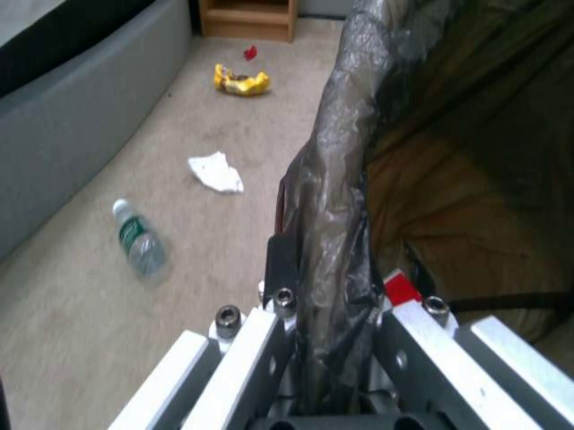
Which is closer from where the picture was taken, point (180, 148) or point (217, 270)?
point (217, 270)

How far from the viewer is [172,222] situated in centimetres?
58.5

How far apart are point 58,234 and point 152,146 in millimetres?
281

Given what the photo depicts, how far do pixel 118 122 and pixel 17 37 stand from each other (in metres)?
0.236

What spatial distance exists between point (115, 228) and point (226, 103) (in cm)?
46.7

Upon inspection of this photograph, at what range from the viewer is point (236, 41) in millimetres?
1179

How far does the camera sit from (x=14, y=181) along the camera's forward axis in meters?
0.476

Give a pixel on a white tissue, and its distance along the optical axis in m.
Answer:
(217, 172), 0.652 m

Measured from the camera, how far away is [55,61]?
21.68 inches

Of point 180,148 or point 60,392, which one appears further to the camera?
point 180,148

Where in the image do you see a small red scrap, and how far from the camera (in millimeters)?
[250,52], 1105 millimeters

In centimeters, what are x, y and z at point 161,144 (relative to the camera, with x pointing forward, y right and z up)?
(75.0, -32.0, 14.7)

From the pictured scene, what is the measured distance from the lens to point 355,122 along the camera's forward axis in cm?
11.4

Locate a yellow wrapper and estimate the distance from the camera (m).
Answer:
[241, 81], 0.895 m

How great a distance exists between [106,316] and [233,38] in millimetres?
1045

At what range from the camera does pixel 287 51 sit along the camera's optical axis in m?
1.129

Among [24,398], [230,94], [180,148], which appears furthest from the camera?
[230,94]

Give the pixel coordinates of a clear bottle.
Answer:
[139,242]

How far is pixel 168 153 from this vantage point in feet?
2.380

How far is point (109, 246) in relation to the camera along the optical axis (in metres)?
0.507

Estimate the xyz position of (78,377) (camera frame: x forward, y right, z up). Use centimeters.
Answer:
(39.2, -28.0, -16.0)
